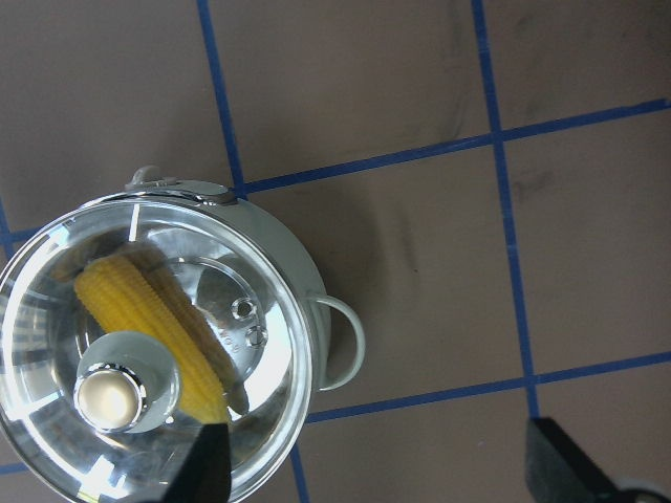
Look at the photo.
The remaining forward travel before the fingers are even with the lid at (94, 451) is 19.7 cm.
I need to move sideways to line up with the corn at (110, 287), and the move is 19.0 cm left.
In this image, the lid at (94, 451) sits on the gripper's left.
